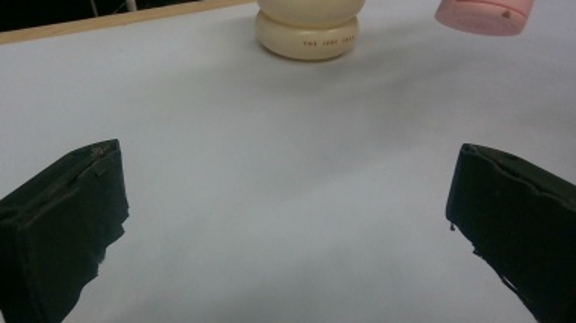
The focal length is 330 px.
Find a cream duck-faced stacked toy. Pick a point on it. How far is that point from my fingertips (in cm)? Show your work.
Where the fingertips would meet: at (283, 163), depth ~ 11.4 cm
Cream duck-faced stacked toy: at (312, 8), depth ~ 27.4 cm
Forward = object depth - fingertip depth = 27.4 - 11.4 = 16.0 cm
Right of the fingertips ~ 3.8 cm
Down from the fingertips ~ -12.0 cm
Total distance = sqrt(forward**2 + right**2 + down**2) = sqrt(16.0**2 + 3.8**2 + (-12.0)**2) = 20.4 cm
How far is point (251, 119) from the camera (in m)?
0.24
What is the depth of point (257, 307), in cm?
14.4
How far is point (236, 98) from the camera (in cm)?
26.5
